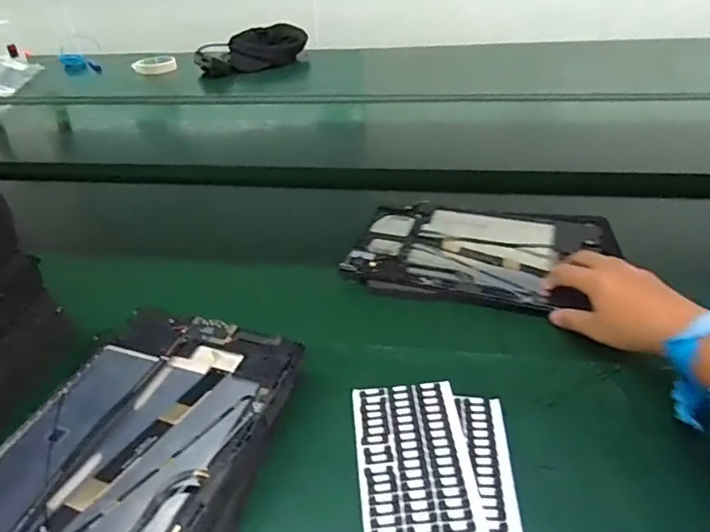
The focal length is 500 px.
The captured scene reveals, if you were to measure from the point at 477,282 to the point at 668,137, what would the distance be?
30.74 inches

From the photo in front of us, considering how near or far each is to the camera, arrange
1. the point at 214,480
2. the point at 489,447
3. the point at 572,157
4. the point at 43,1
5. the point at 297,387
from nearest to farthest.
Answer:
1. the point at 214,480
2. the point at 489,447
3. the point at 297,387
4. the point at 572,157
5. the point at 43,1

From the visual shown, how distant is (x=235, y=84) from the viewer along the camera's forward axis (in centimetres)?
119.8

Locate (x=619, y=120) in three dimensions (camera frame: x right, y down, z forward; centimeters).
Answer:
(54.4, -29.9, 103.9)

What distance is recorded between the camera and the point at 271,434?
0.356 m

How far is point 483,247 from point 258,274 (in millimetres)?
233

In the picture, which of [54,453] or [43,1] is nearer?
[54,453]

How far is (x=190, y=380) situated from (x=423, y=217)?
32.3 centimetres

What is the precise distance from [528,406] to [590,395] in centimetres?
4.8

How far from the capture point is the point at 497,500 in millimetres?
309

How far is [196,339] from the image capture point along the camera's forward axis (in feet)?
1.228

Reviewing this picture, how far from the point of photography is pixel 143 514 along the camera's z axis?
10.73 inches

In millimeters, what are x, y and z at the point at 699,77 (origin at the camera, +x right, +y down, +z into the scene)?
(818, -447, 1197)

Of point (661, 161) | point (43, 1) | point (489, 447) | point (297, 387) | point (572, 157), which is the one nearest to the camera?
point (489, 447)

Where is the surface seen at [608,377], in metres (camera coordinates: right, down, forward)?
(0.191, 0.084, 0.380)

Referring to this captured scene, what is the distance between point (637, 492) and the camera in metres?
0.308

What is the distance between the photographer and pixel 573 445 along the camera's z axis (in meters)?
0.334

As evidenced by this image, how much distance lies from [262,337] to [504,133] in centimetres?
104.8

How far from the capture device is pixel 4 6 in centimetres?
136.4

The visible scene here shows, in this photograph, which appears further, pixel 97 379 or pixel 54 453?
pixel 97 379

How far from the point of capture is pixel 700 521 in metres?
0.288

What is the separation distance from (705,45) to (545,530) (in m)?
1.268

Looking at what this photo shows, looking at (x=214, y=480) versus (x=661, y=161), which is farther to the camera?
(x=661, y=161)
